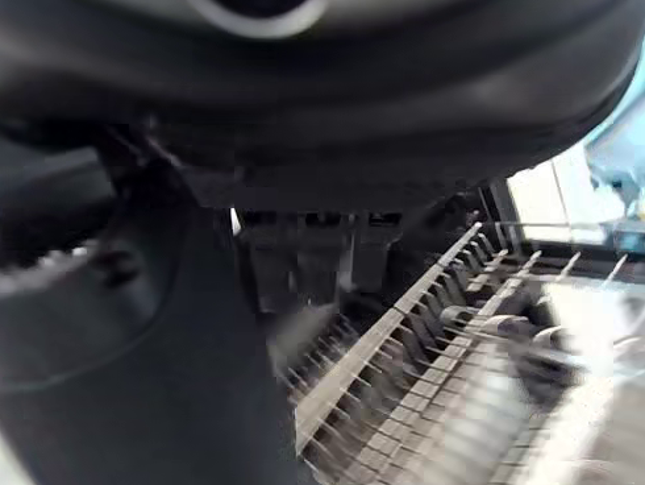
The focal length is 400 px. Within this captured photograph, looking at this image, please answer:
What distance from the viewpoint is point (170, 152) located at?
0.06 m

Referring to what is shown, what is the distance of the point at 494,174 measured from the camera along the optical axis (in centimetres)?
7.3

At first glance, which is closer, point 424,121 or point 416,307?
point 424,121

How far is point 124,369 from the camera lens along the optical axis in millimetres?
58

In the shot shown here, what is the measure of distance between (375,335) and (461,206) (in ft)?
0.69

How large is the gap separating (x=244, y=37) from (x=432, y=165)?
0.123 ft

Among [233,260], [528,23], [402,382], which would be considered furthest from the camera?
[402,382]

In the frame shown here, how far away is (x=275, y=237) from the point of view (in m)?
0.12

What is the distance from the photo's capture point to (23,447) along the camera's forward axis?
61 mm

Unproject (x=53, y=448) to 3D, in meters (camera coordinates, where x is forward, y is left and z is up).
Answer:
(0.060, 0.041, -0.032)

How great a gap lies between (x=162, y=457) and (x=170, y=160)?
4.8 centimetres

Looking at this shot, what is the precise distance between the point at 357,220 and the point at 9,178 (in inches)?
3.22

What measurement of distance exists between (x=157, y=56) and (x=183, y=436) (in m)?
0.06

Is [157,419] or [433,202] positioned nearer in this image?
[157,419]

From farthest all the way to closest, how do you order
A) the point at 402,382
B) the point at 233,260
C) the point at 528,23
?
the point at 402,382 > the point at 233,260 > the point at 528,23

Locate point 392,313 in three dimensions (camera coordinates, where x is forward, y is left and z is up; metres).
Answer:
(0.495, -0.087, -0.088)

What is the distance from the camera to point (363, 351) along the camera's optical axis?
18.87 inches

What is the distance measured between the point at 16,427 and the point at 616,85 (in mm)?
105

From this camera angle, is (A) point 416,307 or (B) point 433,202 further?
(A) point 416,307

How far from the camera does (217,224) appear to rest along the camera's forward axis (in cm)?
7.3

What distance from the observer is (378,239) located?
0.13m

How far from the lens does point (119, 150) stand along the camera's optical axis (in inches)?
2.21

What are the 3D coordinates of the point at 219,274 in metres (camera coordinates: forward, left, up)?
(0.067, 0.018, -0.006)
